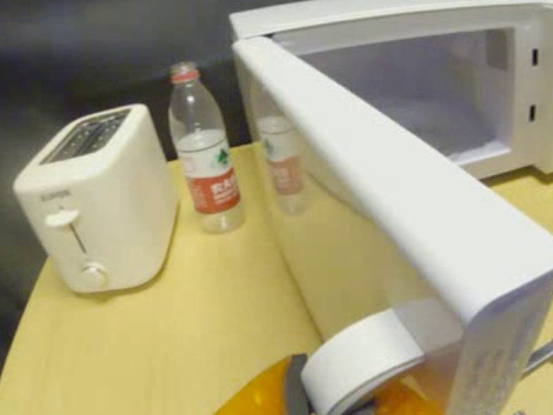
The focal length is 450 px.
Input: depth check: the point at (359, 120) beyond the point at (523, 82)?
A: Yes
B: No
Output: B: No
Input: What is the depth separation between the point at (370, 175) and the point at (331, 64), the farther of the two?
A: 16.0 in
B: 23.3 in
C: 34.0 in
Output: A: 16.0 in
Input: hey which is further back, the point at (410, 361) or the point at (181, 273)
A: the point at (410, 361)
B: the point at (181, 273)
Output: B: the point at (181, 273)
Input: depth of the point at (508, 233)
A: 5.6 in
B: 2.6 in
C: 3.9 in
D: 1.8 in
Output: C: 3.9 in
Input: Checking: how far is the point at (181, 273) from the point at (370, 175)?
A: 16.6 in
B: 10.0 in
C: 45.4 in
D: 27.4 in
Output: A: 16.6 in
